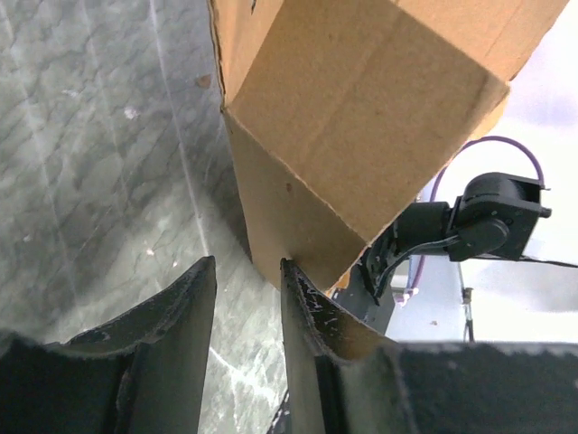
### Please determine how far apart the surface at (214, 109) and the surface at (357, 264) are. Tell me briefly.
About 0.235 m, straight-line.

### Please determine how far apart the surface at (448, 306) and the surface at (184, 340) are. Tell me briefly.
About 0.773 m, straight-line.

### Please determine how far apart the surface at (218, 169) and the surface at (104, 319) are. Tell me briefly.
About 0.108 m, straight-line.

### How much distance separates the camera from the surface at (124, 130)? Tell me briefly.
0.182 m or so.

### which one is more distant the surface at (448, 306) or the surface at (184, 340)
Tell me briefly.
I'd go with the surface at (448, 306).

